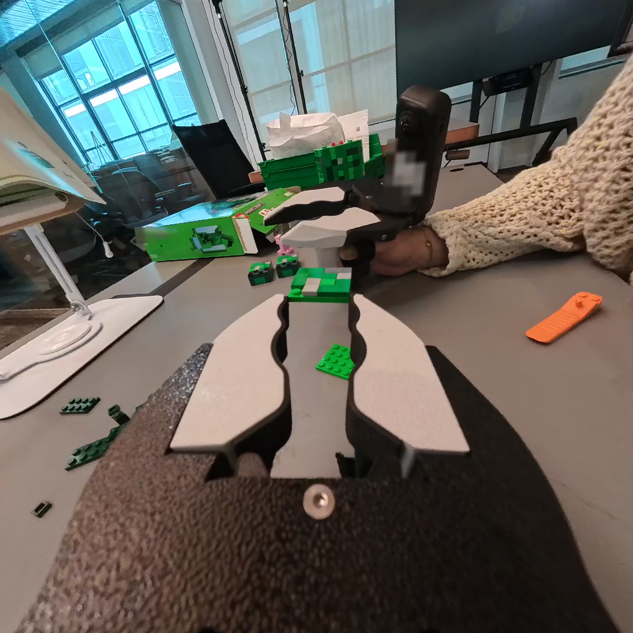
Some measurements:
Q1. the camera and the orange brick separator at (565, 320) less than 30 centimetres apart?
A1. yes

Q2. depth of the surface at (18, 33)
Don't use digits.
A2. three hundred forty-four centimetres

Q3. Give the 3D distance separating the green box at (198, 236) and the built green model at (342, 164). Don't use digits.
A3. thirty-one centimetres

Q4. Straight-line distance, the bright green square plate at (335, 361) to the orange brick separator at (565, 320)? Don't use digits.
A4. eighteen centimetres

Q5. what is distance of the green box at (198, 236) to the camera
Don't use digits.
A5. fifty-three centimetres

